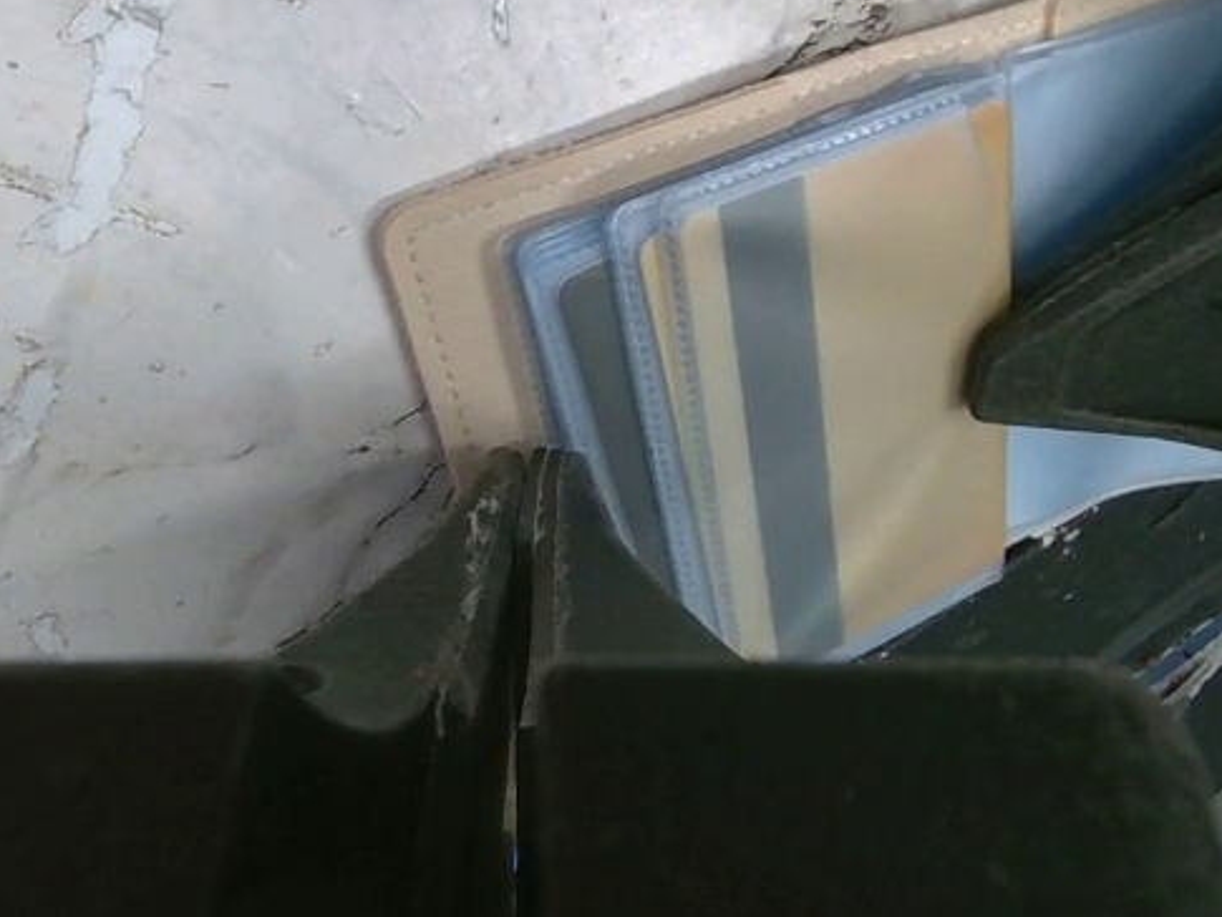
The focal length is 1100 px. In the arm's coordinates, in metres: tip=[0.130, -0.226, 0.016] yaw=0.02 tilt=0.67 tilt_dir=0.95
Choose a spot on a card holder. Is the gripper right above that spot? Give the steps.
Card holder: at (432, 285)
Where the gripper would land: (517, 452)
Error right in the picture ≈ -0.011 m
Error up in the picture ≈ 0.027 m
Picture right, in the arm's axes = (cos(yaw), sin(yaw)) = (cos(0.02), sin(0.02)) = (1.000, 0.020)
Picture up, in the arm's axes = (-sin(yaw), cos(yaw)) = (-0.020, 1.000)
Move = error right · picture right + error up · picture up = -0.011 · (1.000, 0.020) + 0.027 · (-0.020, 1.000) = (-0.012, 0.027) m
Target = tip + move = (0.130, -0.226) + (-0.012, 0.027) = (0.118, -0.199) m
Distance to move = √((-0.012)² + 0.027²) = 0.030 m
Lined up (within 0.02 m)? 0.030 ≥ 0.02, so no
